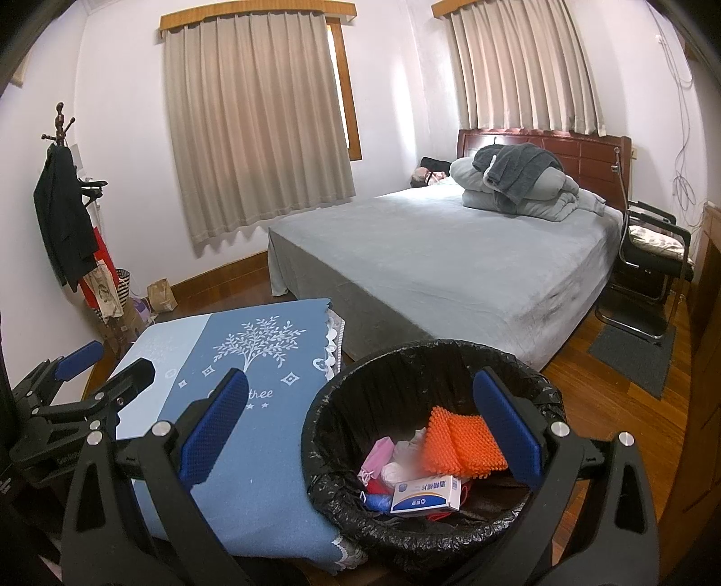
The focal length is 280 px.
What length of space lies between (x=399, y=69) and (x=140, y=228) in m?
3.017

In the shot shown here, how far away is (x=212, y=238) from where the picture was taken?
2042 mm

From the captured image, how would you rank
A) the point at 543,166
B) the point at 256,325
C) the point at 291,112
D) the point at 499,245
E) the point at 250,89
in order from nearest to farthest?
the point at 256,325, the point at 499,245, the point at 543,166, the point at 250,89, the point at 291,112

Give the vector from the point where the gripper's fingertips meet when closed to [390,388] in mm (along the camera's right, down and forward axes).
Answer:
(46, 115, 305)

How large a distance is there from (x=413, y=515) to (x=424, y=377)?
0.230 m

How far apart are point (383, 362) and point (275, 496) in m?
0.263

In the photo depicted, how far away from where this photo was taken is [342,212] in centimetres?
172.2

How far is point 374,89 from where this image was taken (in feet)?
7.368

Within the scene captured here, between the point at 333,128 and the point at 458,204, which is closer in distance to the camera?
the point at 458,204

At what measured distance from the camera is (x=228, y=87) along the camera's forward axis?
1.533 metres

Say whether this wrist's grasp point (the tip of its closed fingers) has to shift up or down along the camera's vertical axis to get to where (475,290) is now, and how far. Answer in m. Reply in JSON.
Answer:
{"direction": "up", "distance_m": 0.050}

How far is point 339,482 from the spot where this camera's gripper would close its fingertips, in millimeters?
215

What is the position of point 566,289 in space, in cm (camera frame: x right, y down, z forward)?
(69.2, -2.1, 74.8)

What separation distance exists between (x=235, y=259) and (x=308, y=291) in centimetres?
118.9

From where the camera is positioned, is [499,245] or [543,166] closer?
[499,245]

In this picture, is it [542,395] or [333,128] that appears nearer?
[542,395]

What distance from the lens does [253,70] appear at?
5.155ft

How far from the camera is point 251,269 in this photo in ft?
7.533

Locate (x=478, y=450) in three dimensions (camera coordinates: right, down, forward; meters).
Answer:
(0.163, 0.216, 0.318)

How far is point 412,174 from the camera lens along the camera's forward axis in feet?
9.401

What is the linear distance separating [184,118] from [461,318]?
7.664 feet

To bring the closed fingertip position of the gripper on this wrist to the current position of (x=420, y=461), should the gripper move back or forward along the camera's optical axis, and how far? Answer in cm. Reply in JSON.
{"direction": "forward", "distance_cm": 19.0}

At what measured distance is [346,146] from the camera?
2264 mm

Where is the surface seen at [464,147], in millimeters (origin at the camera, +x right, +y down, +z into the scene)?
(1041, -1509, 2387)

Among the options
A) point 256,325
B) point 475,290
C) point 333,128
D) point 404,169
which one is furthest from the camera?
point 404,169

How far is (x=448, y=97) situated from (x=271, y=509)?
329.5cm

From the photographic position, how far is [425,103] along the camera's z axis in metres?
2.577
